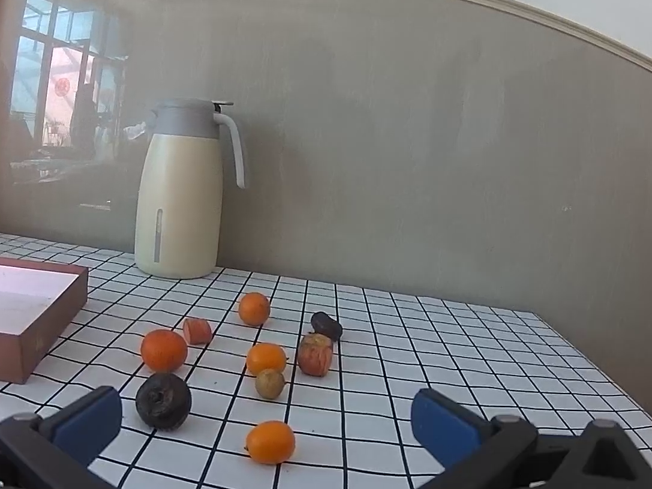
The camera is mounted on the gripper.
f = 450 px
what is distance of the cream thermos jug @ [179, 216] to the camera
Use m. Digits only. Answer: 0.646
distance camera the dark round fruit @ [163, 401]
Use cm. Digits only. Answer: 31.3
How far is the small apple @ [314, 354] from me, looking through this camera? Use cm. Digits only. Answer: 42.5
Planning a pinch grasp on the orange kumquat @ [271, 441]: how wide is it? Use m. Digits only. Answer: 0.034
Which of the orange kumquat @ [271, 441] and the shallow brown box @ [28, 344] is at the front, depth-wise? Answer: orange kumquat
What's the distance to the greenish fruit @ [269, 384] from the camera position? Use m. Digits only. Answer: 0.373
